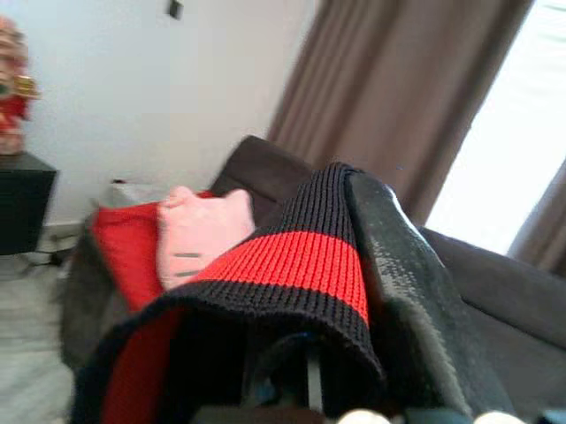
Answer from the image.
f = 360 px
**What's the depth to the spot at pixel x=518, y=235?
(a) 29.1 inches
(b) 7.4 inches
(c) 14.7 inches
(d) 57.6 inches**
d

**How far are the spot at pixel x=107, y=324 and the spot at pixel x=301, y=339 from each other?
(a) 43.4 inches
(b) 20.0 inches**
a

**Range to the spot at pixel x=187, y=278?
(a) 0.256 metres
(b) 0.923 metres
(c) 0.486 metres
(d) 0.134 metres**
b

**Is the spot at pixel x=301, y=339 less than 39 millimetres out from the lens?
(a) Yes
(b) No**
b

